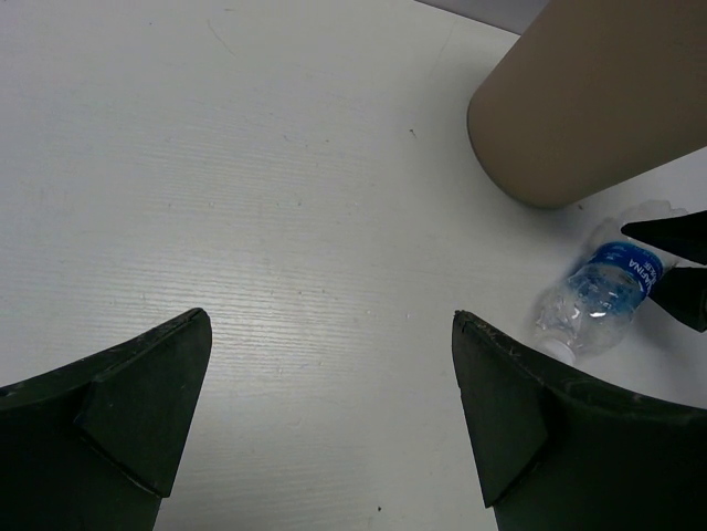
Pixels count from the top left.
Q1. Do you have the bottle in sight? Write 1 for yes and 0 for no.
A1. 1

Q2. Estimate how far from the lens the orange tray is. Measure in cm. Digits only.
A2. can't see any orange tray

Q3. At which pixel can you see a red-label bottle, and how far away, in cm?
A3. not in the image

